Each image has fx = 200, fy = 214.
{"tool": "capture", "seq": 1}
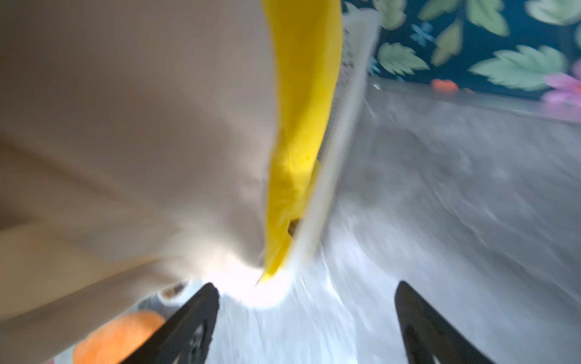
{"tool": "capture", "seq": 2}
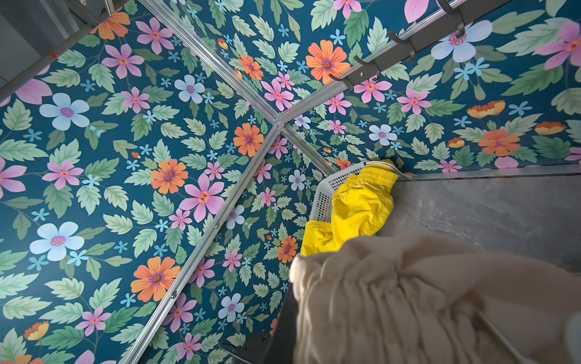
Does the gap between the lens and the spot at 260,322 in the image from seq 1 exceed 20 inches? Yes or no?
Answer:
no
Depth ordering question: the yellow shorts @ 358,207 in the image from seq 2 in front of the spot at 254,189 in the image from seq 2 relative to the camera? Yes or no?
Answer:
yes
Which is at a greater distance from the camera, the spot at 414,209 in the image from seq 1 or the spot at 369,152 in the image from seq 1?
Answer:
the spot at 369,152 in the image from seq 1
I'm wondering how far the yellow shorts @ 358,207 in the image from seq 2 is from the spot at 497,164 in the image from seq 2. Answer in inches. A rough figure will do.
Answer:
14 inches
